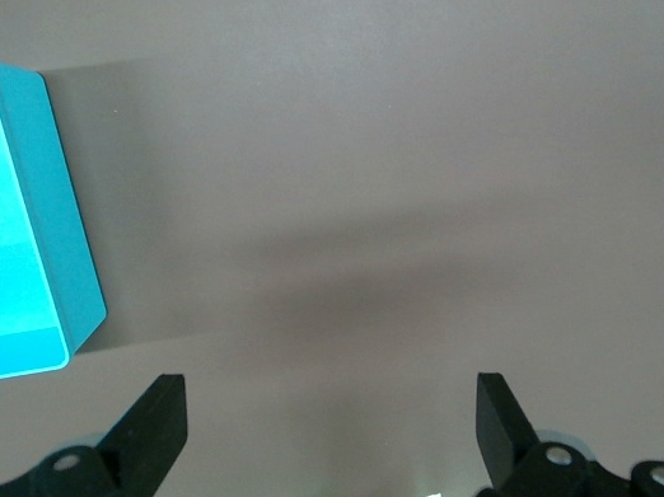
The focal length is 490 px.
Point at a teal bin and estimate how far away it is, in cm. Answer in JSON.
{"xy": [27, 299], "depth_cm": 60.3}
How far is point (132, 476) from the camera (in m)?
0.117
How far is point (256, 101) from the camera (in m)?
0.566
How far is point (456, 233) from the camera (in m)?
0.603
